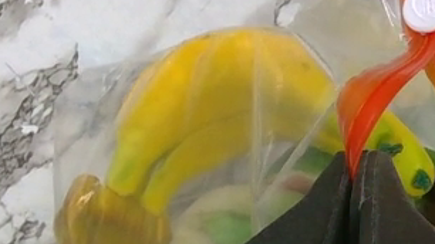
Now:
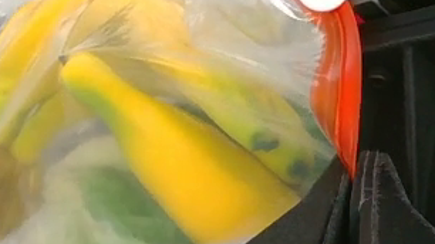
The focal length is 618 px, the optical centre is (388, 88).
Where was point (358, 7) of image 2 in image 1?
moved
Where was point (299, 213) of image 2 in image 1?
on the gripper
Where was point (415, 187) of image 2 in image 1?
moved
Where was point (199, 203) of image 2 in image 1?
out of view
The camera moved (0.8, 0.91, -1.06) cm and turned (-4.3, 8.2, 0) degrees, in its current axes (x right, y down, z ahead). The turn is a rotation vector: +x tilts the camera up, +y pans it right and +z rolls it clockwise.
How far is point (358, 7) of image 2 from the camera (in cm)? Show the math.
Same point in image 1: it moved, so can't triangulate
Depth ≈ 16.4 cm
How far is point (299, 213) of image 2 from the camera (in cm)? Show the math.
Same point in image 1: it moves with the camera, so can't triangulate
Depth ≈ 10.1 cm
